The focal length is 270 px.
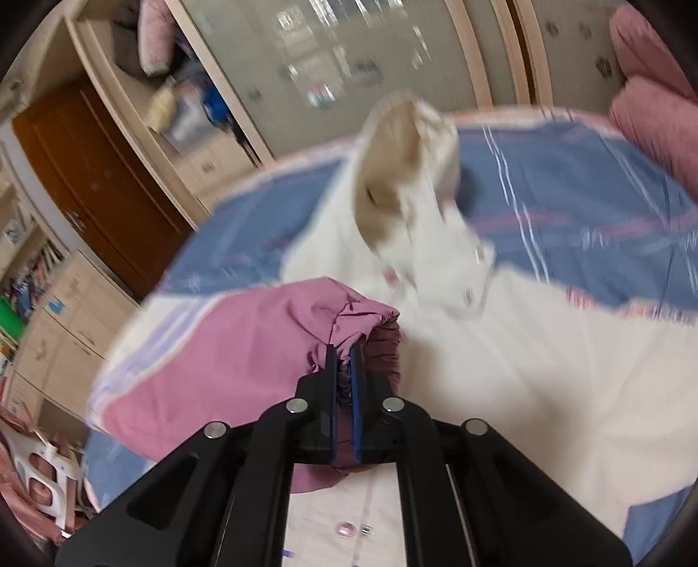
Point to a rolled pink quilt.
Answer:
(655, 100)

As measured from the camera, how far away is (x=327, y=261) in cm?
29.1

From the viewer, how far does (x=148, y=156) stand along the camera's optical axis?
893mm

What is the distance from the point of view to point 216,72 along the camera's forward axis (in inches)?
23.97

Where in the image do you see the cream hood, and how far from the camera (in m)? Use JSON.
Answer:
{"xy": [405, 161], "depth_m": 0.348}

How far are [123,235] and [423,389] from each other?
2030 mm

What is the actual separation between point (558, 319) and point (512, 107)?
2.289ft

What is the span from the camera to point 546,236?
26.5 cm

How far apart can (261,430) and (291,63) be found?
2.968 feet

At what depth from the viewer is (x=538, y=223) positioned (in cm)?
28.3

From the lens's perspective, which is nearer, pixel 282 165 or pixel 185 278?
pixel 185 278

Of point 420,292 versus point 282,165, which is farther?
point 282,165

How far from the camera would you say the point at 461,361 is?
0.208 meters

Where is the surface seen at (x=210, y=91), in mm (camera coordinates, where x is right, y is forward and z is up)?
(-490, 697, 705)

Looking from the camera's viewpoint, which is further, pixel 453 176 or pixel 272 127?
pixel 272 127

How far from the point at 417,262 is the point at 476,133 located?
44.7cm

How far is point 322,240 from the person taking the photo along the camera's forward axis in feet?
0.967

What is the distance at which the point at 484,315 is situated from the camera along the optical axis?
22.1cm

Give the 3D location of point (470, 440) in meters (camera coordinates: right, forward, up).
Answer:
(0.034, 0.058, -0.042)
